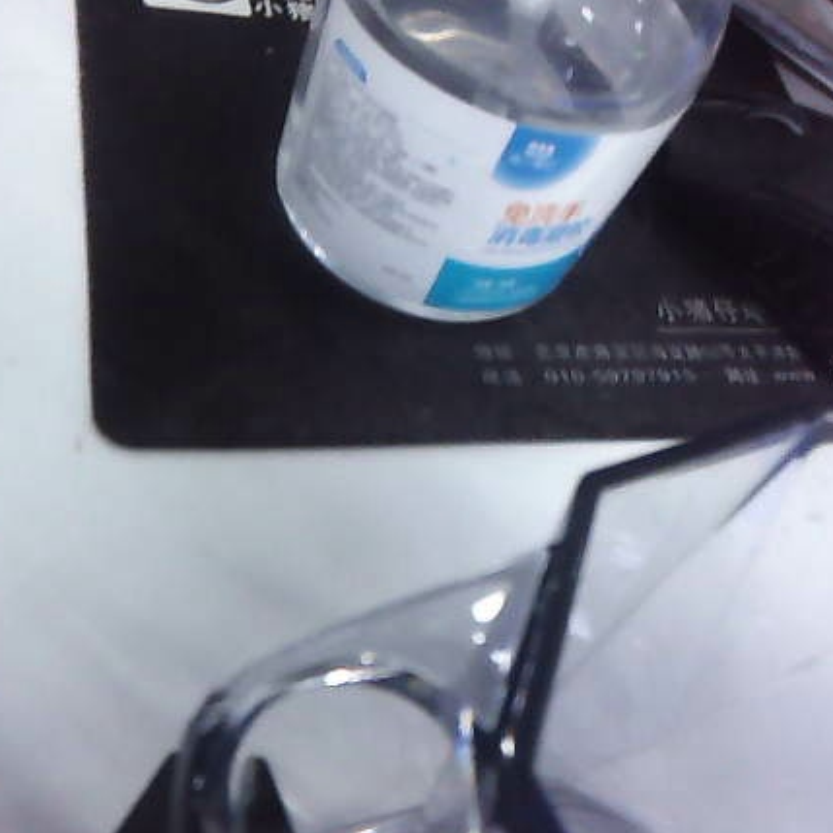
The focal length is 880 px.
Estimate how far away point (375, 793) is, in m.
0.160
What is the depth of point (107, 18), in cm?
25.7
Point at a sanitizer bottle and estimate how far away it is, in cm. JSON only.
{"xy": [498, 115], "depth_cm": 16.8}
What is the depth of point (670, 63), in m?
0.174
